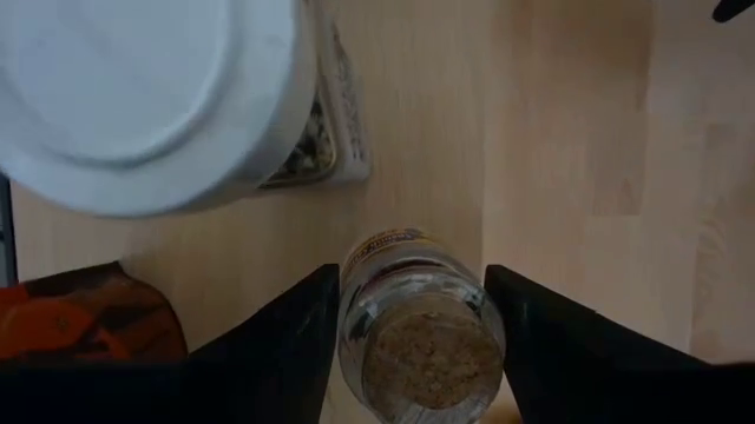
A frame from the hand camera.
**Question:** Please say distance from gripper finger tip until the light wooden board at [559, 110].
**Answer:** 23.1cm

**Question:** how far sideways is the white-lidded jar at [201, 54] from the tool tip
**Answer:** 2.9cm left

**Question:** Report the depth value at the white-lidded jar at [201, 54].
**Answer:** 4.0cm

